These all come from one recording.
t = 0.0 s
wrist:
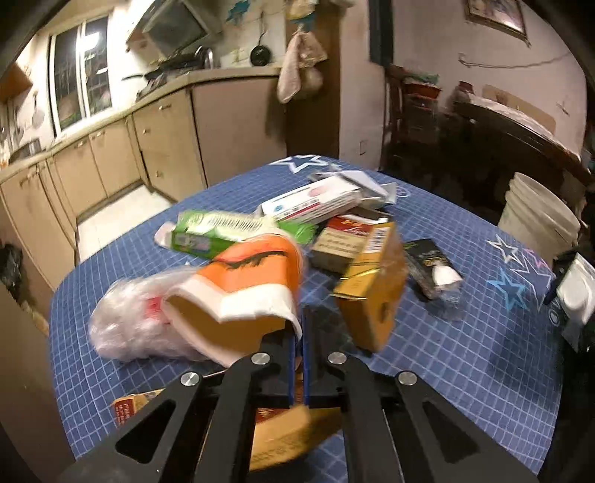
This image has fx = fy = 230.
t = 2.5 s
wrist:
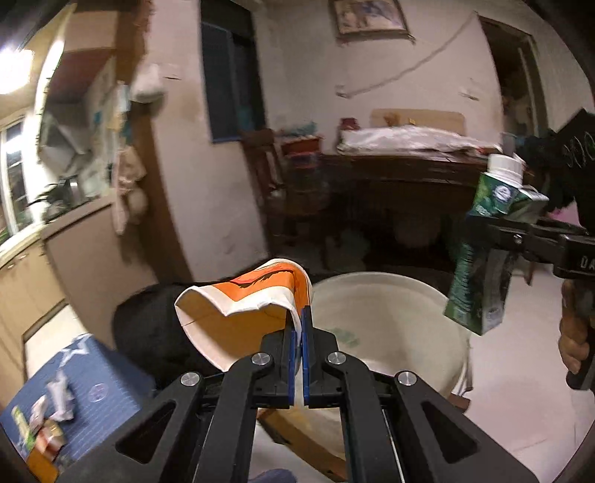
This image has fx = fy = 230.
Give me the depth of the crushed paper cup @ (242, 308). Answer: 10.4 cm
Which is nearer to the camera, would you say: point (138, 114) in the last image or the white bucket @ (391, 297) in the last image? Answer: The white bucket @ (391, 297) in the last image
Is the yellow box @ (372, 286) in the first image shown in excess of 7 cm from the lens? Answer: Yes
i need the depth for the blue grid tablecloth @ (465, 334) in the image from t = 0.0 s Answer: 14.9 cm
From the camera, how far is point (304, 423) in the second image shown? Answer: 37.1 cm
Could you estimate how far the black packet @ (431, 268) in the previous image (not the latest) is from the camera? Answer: 18.6 cm
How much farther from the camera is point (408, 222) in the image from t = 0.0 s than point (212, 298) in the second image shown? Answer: 16.5 cm
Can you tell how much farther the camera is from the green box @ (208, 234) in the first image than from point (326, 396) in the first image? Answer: 16.0 cm
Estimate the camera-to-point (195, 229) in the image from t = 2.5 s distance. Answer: 101.9 cm
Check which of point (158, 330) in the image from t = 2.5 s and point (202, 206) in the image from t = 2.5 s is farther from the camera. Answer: Point (202, 206) in the image from t = 2.5 s
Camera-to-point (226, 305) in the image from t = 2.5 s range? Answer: 10.7 cm
